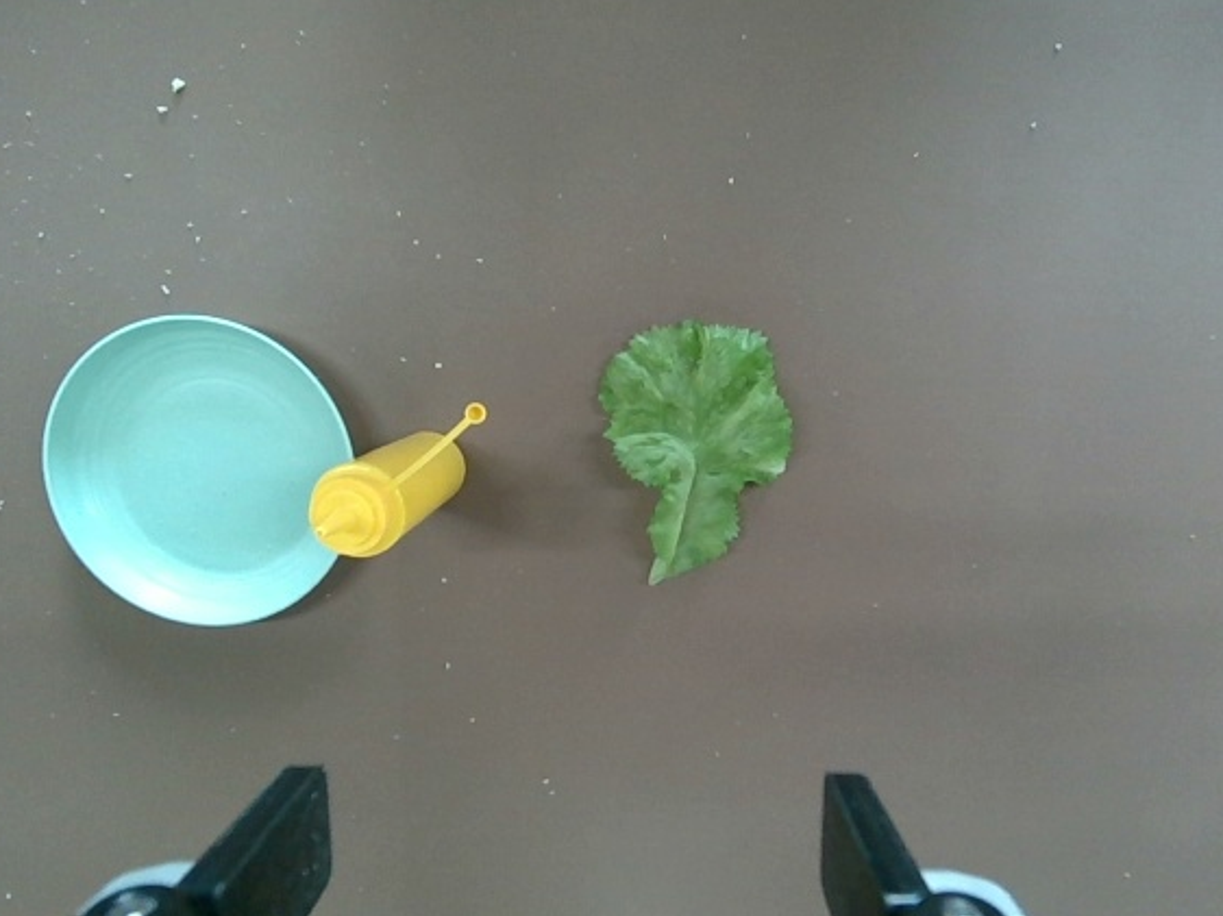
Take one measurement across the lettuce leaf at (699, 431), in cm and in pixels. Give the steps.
Actual size ≈ 14.3 cm
Opposite edges: (668, 326), (732, 541)
Apparent size = √((732 - 668)² + (541 - 326)²) = 224 px
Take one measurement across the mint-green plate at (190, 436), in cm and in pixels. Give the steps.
Actual size ≈ 19.5 cm
Opposite edges: (168, 617), (219, 321)
Apparent size = √((219 - 168)² + (617 - 321)²) = 300 px
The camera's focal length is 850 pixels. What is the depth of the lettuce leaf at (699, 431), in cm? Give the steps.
Distance from the camera = focal length × actual size / apparent size = 850 × 14.3 / 224 = 54.3 cm
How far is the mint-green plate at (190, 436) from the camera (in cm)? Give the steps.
Distance from the camera = focal length × actual size / apparent size = 850 × 19.5 / 300 = 55.2 cm
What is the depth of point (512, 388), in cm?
54.0
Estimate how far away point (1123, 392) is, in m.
0.537
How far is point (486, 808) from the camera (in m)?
0.593
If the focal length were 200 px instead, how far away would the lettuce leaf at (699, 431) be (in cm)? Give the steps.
Distance from the camera = focal length × actual size / apparent size = 200 × 14.3 / 224 = 12.8 cm
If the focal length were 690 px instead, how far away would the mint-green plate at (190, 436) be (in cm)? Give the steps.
Distance from the camera = focal length × actual size / apparent size = 690 × 19.5 / 300 = 44.9 cm
